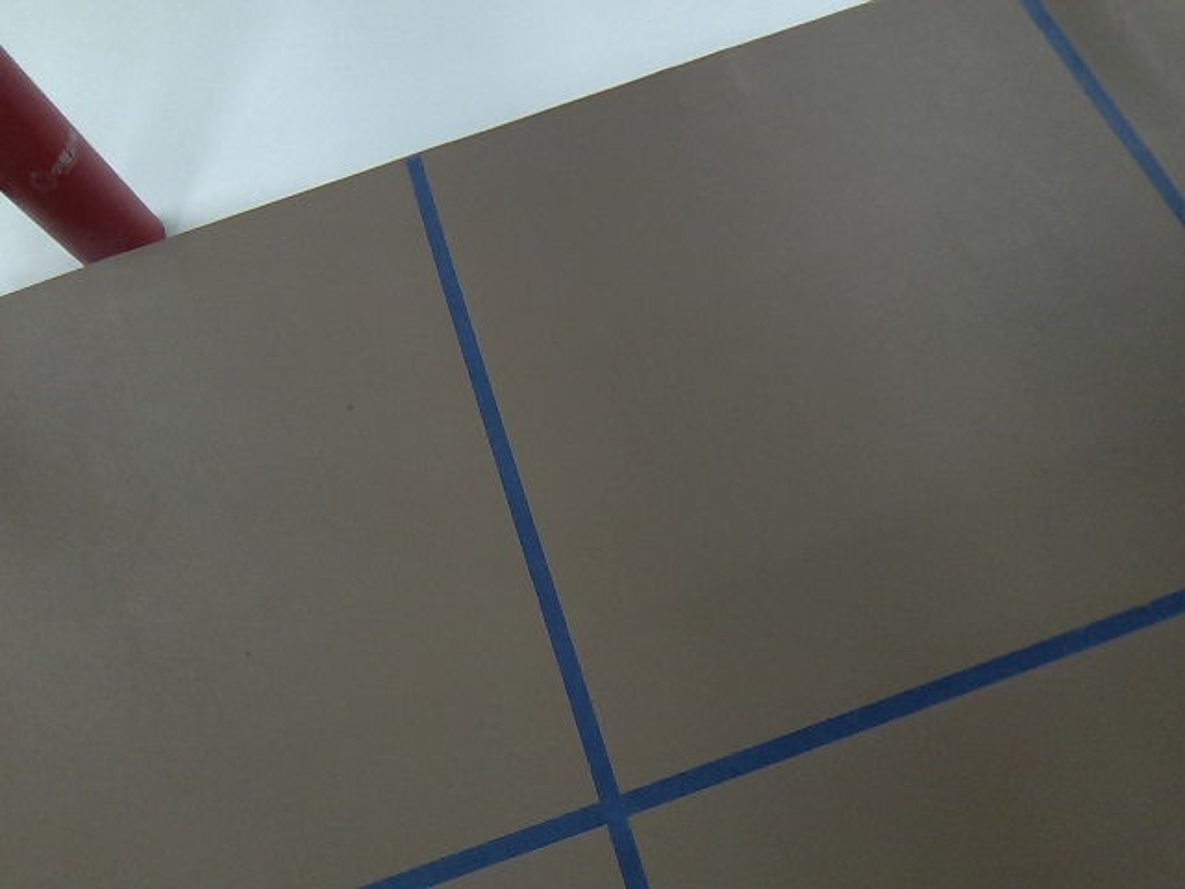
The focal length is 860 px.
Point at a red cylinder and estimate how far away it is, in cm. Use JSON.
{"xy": [67, 156], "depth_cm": 56.4}
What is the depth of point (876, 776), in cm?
39.3
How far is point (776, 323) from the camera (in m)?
0.480
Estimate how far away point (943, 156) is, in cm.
50.8
